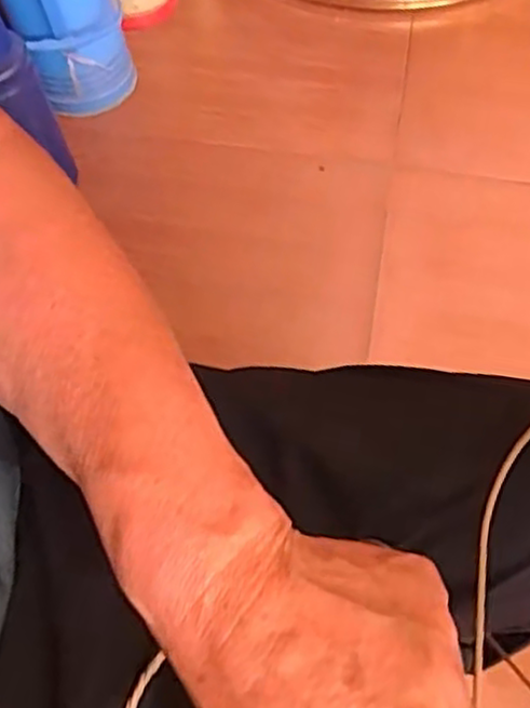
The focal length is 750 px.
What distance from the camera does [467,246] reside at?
101.1 centimetres

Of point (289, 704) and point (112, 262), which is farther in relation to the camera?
point (112, 262)

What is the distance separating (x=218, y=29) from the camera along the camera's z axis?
121.7 centimetres

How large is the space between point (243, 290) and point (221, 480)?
0.681 meters

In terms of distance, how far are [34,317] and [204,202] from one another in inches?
29.39

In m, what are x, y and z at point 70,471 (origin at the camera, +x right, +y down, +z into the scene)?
(-0.076, 0.044, 0.323)

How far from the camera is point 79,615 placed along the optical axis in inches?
15.38

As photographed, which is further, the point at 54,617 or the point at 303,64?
the point at 303,64

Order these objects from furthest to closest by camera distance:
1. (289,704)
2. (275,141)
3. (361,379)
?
(275,141) → (361,379) → (289,704)

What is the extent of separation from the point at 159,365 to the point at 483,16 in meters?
1.118

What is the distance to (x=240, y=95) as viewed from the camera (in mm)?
1135

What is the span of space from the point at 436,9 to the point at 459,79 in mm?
192

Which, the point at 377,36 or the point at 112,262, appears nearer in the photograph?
the point at 112,262

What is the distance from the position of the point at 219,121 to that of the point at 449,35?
1.355 ft

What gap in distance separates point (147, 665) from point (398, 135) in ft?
2.791

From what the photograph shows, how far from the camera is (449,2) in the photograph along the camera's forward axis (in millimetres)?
1185

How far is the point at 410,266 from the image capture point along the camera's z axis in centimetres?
100.0

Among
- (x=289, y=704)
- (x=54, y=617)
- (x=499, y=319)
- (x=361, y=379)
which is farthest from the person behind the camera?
(x=499, y=319)

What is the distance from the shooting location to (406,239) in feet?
3.315

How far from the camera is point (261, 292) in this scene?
0.979 m

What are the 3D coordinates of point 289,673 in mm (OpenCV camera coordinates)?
(10, 104, 275)

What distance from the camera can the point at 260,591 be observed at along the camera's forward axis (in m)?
0.290

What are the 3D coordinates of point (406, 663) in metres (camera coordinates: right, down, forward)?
(0.050, 0.103, 0.274)
